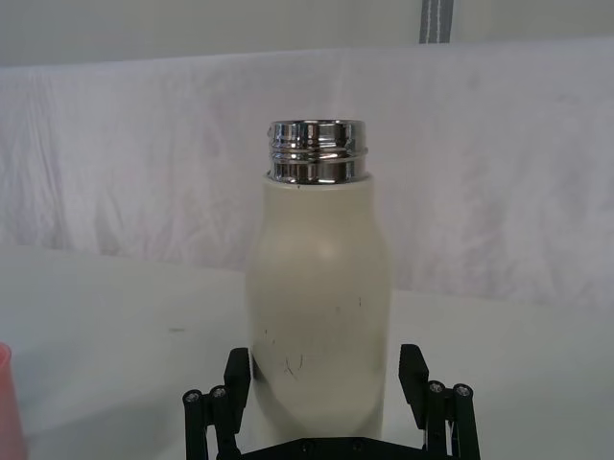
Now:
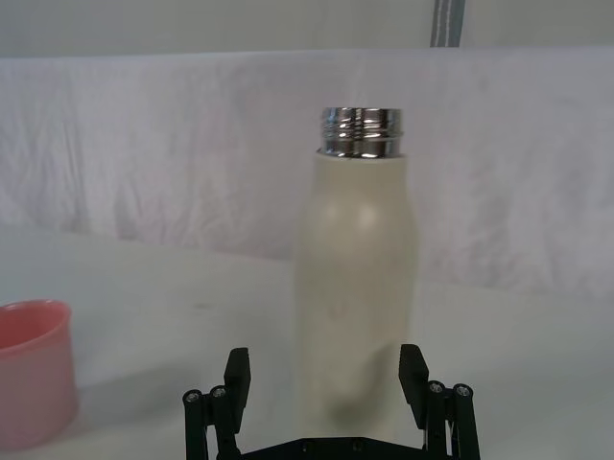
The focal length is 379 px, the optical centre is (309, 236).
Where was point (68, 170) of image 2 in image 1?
[45, 183]
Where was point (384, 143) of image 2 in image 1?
[343, 164]
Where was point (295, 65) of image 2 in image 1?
[275, 68]
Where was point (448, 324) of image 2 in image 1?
[441, 343]
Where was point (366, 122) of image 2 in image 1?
[320, 140]
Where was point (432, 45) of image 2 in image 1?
[421, 41]
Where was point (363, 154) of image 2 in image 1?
[318, 179]
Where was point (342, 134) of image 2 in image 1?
[293, 156]
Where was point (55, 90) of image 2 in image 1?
[27, 100]
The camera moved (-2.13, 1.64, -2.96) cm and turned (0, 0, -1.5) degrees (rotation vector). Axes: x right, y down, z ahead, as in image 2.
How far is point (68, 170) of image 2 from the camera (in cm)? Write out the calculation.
Same point in image 1: (45, 183)
Lens distortion: small
Without the rotation = (45, 183) rotated by (0, 0, 1.5) degrees = (46, 176)
Shift in x = 46 - 68 = -22 px
Pixels from centre = 46 - 309 = -263 px
Depth = (focal length × move right - pixels from centre × move ahead) / shift = (379 × (-2.13) - (-263) × (-2.96)) / (-22) = (-807.27 - 778.48) / (-22) = -1585.75 / (-22) = 72.1 cm
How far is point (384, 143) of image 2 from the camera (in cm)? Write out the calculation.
Same point in image 1: (343, 164)
Lens distortion: small
Without the rotation = (343, 164) rotated by (0, 0, 1.5) degrees = (345, 165)
Shift in x = 345 - 384 = -39 px
Pixels from centre = 345 - 309 = 36 px
Depth = (focal length × move right - pixels from centre × move ahead) / shift = (379 × (-2.13) - 36 × (-2.96)) / (-39) = (-807.27 - (-106.56)) / (-39) = -700.71 / (-39) = 18.0 cm
